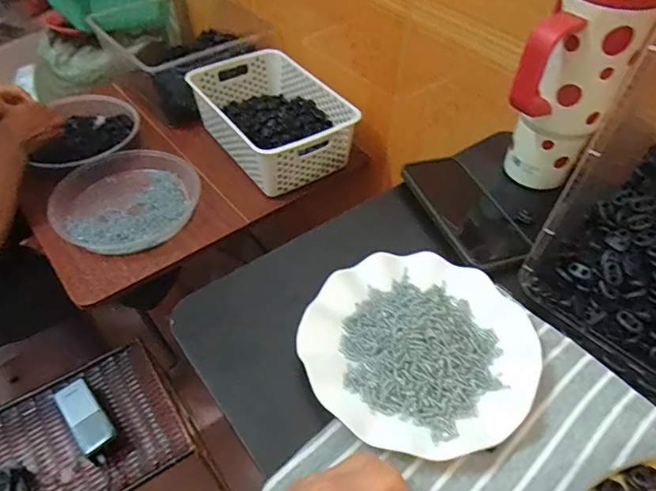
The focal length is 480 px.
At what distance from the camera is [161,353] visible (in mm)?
1106

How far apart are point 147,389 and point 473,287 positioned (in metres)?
0.650

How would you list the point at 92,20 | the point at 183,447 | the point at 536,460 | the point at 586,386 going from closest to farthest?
the point at 536,460
the point at 586,386
the point at 183,447
the point at 92,20

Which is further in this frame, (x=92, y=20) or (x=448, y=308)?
(x=92, y=20)

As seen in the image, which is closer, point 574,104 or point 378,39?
point 574,104

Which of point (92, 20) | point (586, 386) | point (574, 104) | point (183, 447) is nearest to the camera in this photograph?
point (586, 386)

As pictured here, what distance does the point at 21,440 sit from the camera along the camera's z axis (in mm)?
782

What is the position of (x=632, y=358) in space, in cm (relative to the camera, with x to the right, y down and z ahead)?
(25.7, 9.5, 40.3)

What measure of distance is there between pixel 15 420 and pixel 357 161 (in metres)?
0.749

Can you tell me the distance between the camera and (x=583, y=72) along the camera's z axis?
0.443 meters

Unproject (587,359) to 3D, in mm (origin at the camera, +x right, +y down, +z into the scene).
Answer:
(216, 96, 398)

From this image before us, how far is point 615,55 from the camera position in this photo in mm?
424

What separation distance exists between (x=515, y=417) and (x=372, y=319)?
0.440 ft

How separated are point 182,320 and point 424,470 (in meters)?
0.239

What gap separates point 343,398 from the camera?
36.2cm

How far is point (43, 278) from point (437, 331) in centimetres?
74.3

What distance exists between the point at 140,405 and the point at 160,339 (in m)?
0.333

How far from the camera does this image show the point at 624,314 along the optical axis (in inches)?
16.07

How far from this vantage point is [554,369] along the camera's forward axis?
1.299ft

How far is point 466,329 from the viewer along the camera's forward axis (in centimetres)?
40.4

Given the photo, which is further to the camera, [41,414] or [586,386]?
[41,414]

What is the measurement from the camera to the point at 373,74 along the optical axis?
829mm

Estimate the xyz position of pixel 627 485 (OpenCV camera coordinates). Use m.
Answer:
(0.209, 0.168, 0.333)
